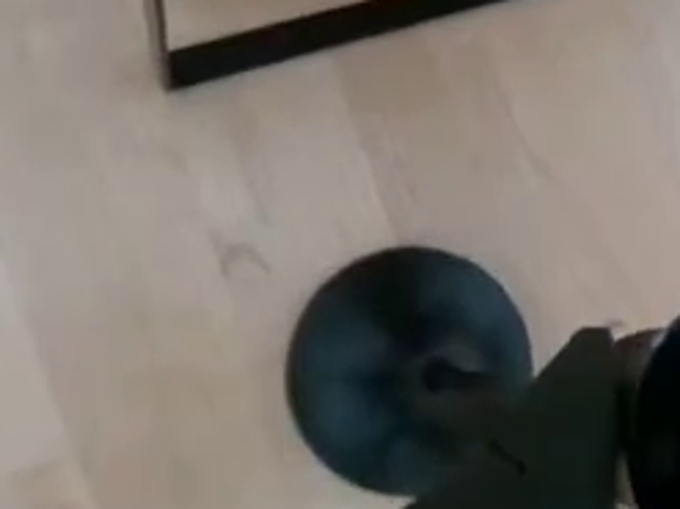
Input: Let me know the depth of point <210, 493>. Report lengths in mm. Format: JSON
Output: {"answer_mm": 251}
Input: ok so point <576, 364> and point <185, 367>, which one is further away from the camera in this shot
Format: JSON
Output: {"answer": "point <185, 367>"}
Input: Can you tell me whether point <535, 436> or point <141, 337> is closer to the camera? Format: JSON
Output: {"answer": "point <535, 436>"}
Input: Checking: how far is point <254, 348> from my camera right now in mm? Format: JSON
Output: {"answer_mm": 255}
